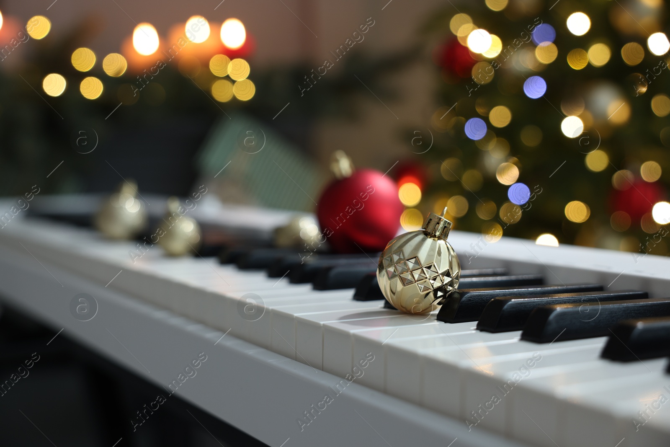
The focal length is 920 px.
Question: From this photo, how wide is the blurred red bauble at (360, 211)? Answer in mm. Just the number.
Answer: 59

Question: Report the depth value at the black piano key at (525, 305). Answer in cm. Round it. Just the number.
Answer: 42

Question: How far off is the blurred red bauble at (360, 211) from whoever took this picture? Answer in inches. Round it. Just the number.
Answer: 23

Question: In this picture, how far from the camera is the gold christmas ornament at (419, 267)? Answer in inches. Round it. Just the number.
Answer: 17

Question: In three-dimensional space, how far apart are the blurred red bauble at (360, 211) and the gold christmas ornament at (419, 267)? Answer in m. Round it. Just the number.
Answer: 0.16

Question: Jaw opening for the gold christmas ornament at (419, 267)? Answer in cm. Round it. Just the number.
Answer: 4

